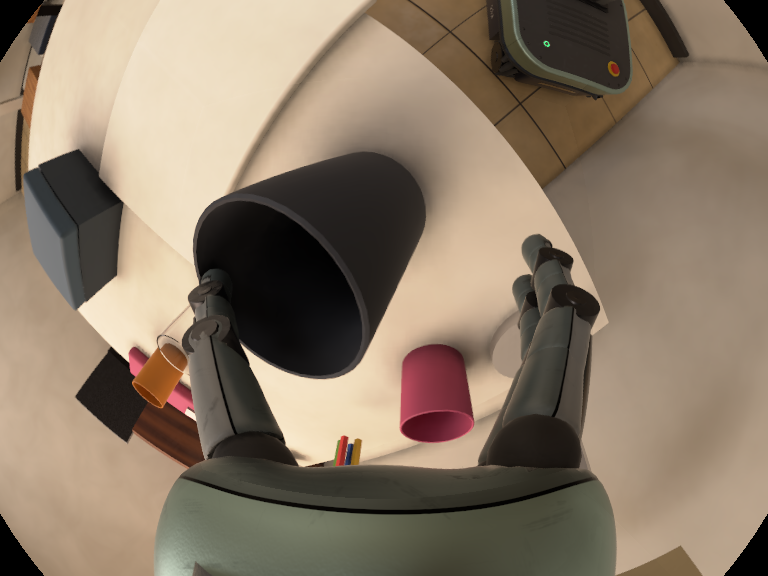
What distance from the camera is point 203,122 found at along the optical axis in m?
0.17

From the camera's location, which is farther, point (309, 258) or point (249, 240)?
point (309, 258)

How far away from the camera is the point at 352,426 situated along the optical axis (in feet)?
1.44

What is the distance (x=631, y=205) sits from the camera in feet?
1.50

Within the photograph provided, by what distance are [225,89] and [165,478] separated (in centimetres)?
244.3

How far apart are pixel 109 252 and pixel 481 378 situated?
575 millimetres

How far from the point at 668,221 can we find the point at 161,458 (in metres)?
2.92

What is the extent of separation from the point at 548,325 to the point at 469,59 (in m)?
0.96

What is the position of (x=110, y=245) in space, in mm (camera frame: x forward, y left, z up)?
(239, 394, 61)

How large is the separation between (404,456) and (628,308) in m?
0.62

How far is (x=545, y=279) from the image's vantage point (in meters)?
0.08

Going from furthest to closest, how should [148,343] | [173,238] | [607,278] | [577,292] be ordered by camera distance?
[607,278] > [148,343] > [173,238] > [577,292]

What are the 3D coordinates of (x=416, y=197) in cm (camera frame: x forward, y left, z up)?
(17.6, -2.2, 6.2)

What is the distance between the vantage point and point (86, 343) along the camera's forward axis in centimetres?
120.3

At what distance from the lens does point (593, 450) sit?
280mm

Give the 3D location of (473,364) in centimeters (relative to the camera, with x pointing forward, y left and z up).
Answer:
(32.4, -11.6, -9.9)

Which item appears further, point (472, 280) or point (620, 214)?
point (620, 214)

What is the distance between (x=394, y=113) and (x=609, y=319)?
1.725ft

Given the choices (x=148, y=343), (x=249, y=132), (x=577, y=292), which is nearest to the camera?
(x=577, y=292)

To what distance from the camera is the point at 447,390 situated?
0.25m

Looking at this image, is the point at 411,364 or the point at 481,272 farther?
the point at 411,364

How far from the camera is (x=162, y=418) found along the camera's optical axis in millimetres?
526

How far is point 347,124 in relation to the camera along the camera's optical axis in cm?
18.5
